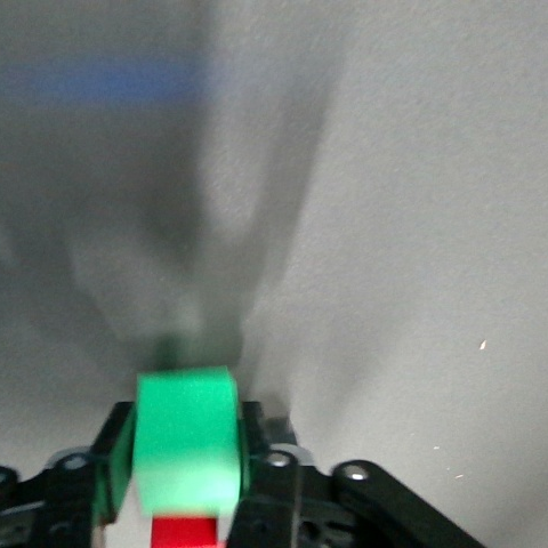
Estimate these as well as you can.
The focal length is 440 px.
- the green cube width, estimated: 3.2 cm
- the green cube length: 4.6 cm
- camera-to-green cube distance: 14.0 cm
